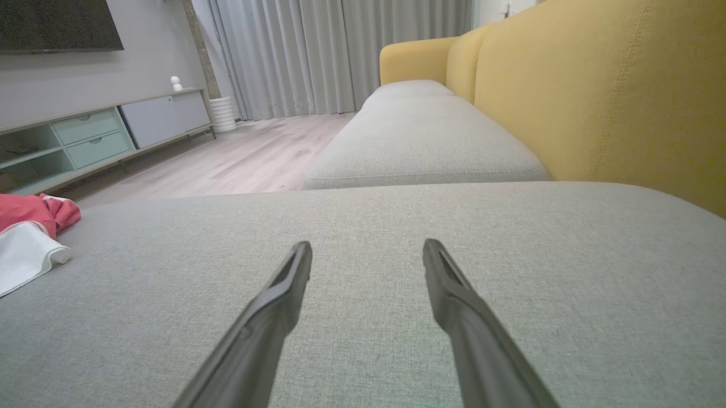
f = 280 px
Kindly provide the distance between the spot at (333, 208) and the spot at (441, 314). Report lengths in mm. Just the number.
299
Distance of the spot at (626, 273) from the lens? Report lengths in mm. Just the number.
226
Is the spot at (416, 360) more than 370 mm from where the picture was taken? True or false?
false
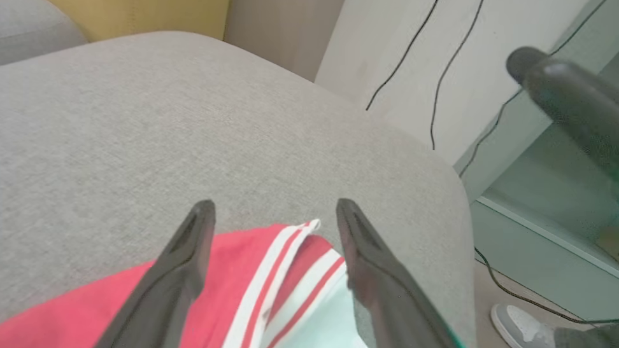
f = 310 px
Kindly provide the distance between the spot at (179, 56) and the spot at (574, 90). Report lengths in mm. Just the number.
388
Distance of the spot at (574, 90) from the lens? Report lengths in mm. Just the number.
77
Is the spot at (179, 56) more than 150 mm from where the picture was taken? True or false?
true
